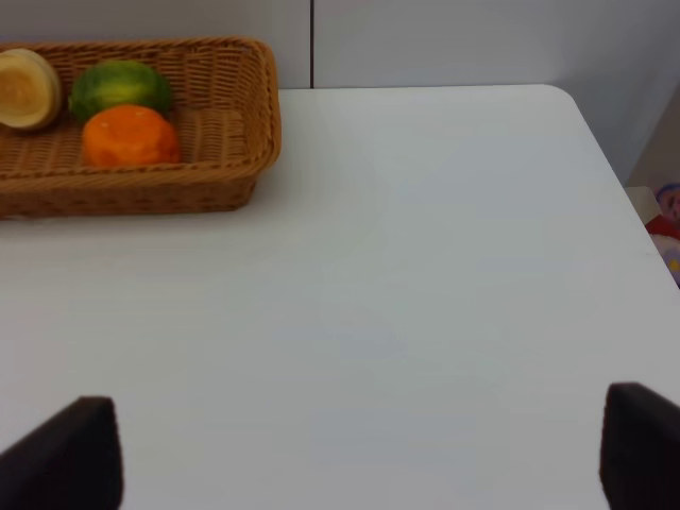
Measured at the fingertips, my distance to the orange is 439 mm.
